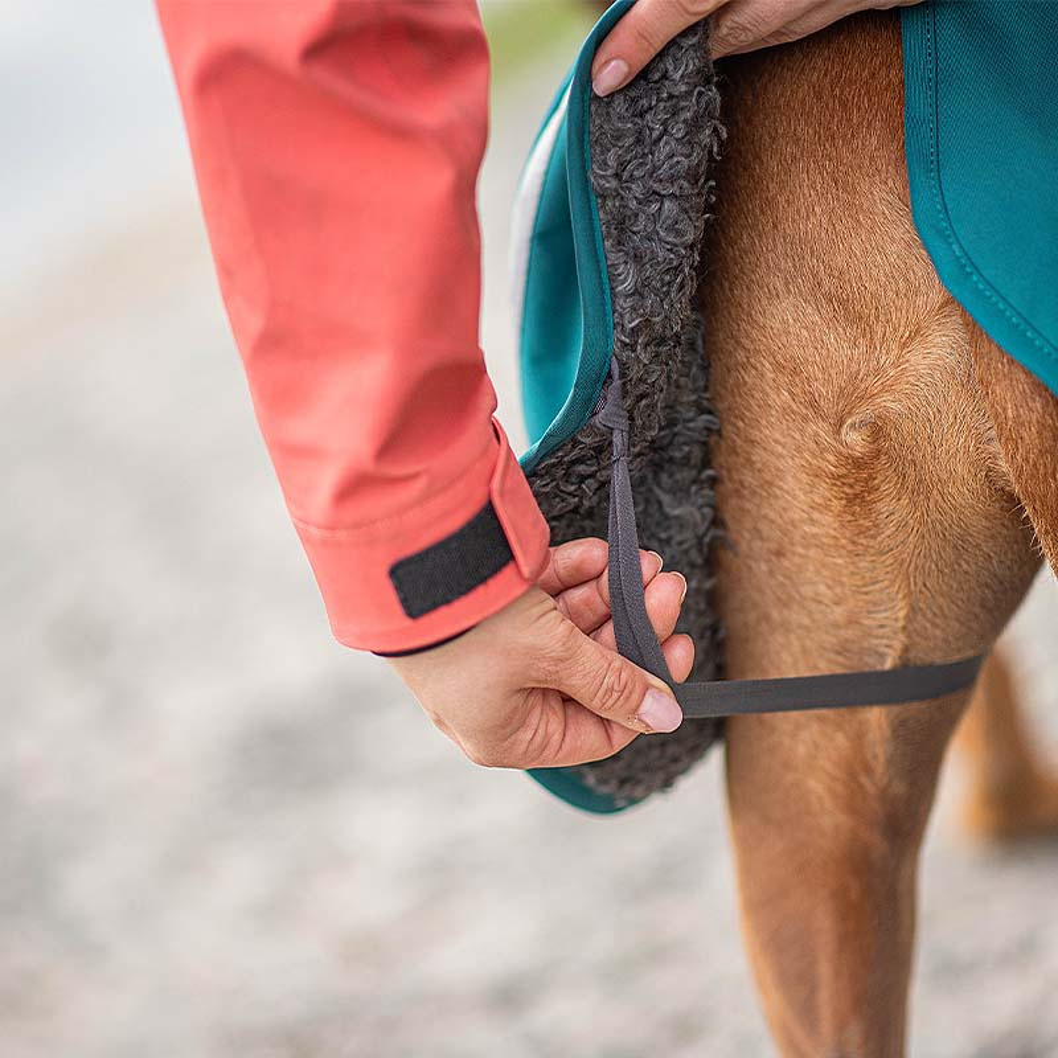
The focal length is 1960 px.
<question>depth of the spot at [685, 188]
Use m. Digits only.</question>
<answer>1.004</answer>
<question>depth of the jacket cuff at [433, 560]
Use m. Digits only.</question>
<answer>0.909</answer>
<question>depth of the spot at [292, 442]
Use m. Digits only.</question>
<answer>0.900</answer>
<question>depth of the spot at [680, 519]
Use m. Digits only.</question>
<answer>1.127</answer>
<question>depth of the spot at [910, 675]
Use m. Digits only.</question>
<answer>1.119</answer>
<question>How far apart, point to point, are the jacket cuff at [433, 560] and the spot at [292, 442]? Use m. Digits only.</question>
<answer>0.084</answer>
